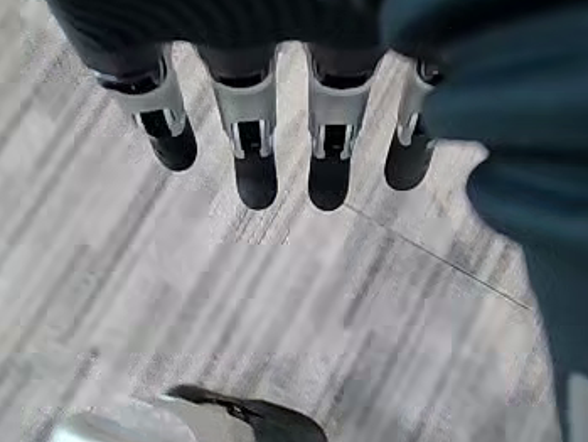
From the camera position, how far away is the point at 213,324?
1.773ft

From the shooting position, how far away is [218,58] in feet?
0.383

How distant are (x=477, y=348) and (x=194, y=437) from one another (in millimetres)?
406

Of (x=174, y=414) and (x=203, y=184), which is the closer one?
(x=174, y=414)

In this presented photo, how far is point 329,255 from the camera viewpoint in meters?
0.574

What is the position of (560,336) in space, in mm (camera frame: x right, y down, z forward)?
(36, 15, 69)

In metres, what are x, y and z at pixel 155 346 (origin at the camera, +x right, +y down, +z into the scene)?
(-0.141, 0.128, 0.527)

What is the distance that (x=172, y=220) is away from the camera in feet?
1.840

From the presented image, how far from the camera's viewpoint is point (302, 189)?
0.587 m

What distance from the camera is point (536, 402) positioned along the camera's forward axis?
56.9 cm

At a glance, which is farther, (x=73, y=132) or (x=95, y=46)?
(x=73, y=132)

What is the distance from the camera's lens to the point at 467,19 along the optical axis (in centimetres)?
5.4

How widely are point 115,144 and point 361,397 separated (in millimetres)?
372

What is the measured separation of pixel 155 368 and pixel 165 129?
1.369ft

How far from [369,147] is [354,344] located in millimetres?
221

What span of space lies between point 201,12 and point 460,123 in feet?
0.129

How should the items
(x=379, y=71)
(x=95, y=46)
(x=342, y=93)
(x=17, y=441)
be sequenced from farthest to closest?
1. (x=379, y=71)
2. (x=17, y=441)
3. (x=342, y=93)
4. (x=95, y=46)

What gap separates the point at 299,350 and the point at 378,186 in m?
0.203

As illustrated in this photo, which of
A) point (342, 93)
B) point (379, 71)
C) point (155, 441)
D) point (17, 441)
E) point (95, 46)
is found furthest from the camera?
point (379, 71)

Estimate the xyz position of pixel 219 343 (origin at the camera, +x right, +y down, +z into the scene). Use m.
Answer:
(-0.077, 0.127, 0.537)

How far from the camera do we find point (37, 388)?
504 mm

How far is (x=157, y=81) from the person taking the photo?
0.130 m

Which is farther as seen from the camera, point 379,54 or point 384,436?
point 384,436
